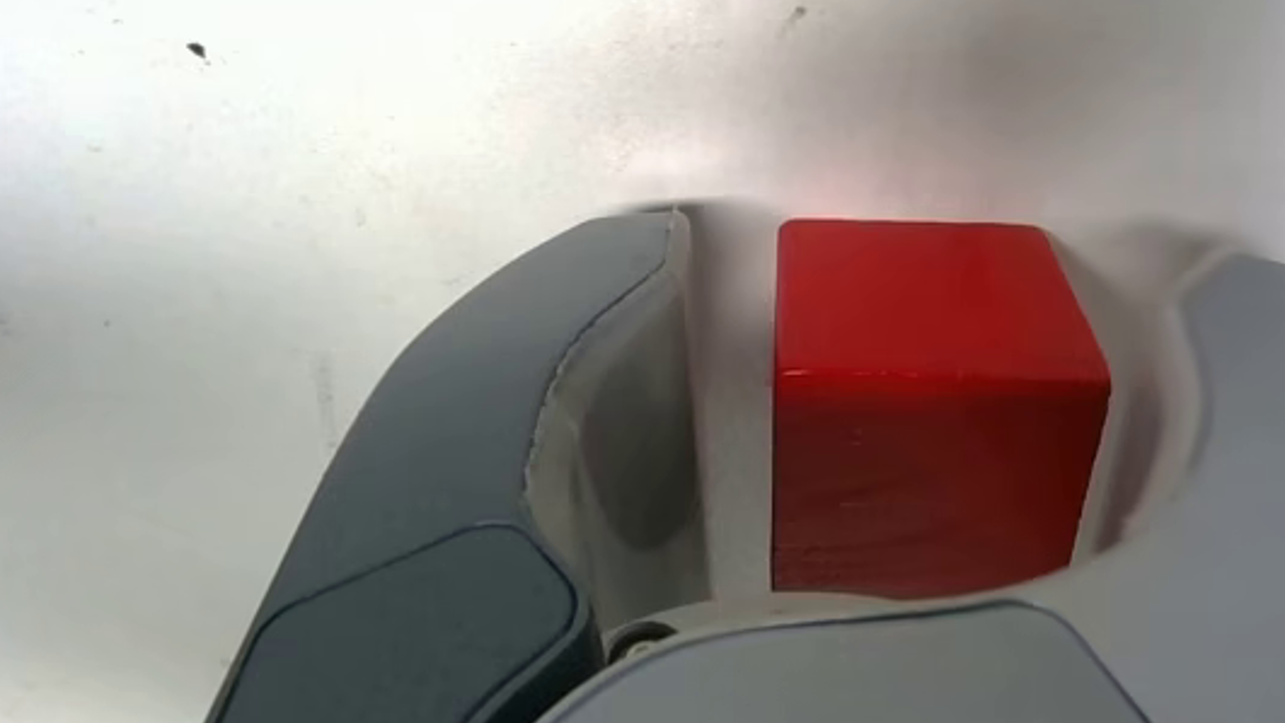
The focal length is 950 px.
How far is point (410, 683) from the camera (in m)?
0.065
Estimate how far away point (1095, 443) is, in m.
0.115
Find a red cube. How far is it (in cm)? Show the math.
Pixel: (940, 363)
Opposite edges: (776, 407), (1105, 413)
Span in pixels = √((1105 - 776)² + (413 - 407)²) = 329 px
Physical span ≈ 3.9 cm
Depth = focal length × physical span / span in pixels = 950 × 3.9 / 329 = 11.3 cm
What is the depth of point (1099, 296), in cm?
14.8
